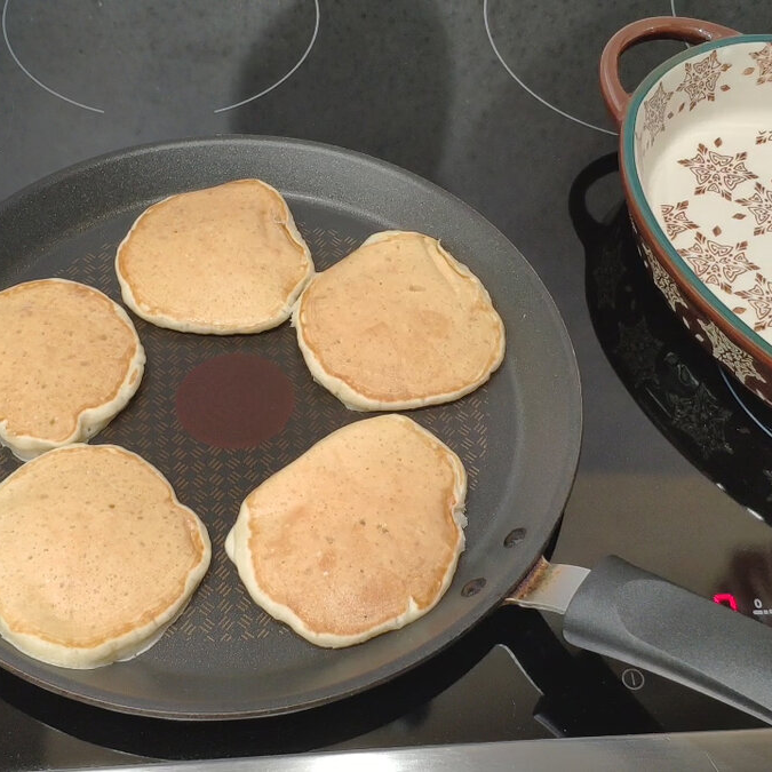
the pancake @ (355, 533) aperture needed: 9.0 centimeters.
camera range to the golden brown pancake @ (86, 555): 47.4 centimeters.
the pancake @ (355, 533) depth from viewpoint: 48.4 centimeters.
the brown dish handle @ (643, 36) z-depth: 59.2 centimeters.
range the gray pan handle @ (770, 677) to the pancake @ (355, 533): 15.4 centimeters.
